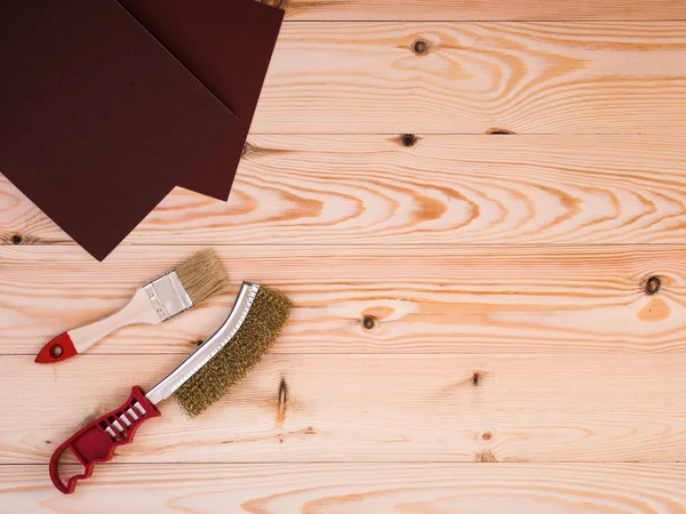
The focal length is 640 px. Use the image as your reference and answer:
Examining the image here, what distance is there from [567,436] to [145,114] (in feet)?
2.30

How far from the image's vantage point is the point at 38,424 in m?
0.86

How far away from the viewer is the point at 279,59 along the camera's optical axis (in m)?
0.85

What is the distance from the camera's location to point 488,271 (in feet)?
2.84

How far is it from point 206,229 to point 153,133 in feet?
0.46

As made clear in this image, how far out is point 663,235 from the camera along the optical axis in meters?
0.86

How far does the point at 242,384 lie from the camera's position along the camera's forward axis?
2.84 ft

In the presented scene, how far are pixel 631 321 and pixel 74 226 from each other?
0.75 m

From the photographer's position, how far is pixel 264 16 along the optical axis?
83 centimetres

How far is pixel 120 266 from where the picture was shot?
2.81 ft

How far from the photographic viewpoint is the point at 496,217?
2.83 ft

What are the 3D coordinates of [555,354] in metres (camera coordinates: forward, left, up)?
(0.87, -0.29, -0.13)

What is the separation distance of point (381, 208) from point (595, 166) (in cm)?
29

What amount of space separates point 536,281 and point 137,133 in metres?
0.56

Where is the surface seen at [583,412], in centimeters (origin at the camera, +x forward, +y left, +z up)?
(87, -33, -21)

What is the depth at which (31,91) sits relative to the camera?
0.81 meters

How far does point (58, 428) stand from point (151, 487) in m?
0.15

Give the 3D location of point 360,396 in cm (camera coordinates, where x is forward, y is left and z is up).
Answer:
(87, -2, -19)
